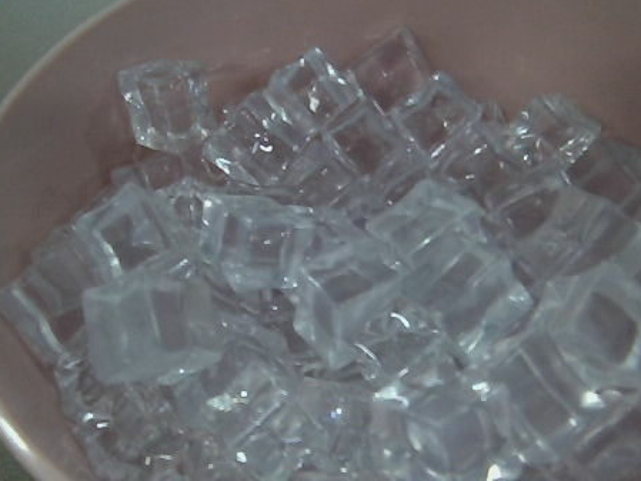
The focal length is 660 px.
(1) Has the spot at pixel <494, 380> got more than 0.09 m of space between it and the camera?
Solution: Yep.
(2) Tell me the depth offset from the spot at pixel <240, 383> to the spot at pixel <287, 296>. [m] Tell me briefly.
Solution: 0.029 m farther.
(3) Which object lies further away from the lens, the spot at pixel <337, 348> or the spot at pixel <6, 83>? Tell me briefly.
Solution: The spot at pixel <6, 83> is the more distant one.
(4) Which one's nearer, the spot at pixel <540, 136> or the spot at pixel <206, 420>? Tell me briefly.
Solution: The spot at pixel <206, 420>, it seems.
